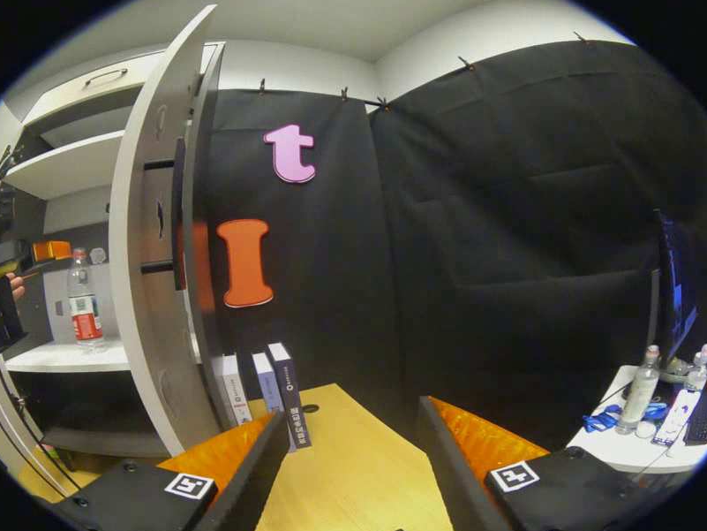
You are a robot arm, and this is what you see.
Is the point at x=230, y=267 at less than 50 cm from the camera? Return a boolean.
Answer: False
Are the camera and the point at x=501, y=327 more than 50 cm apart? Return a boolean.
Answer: True
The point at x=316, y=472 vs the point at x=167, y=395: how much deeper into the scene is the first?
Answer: Looks like 31.8 cm.
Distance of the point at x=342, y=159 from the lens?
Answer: Looks like 103.6 cm.
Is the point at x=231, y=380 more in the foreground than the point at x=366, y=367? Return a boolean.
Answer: True
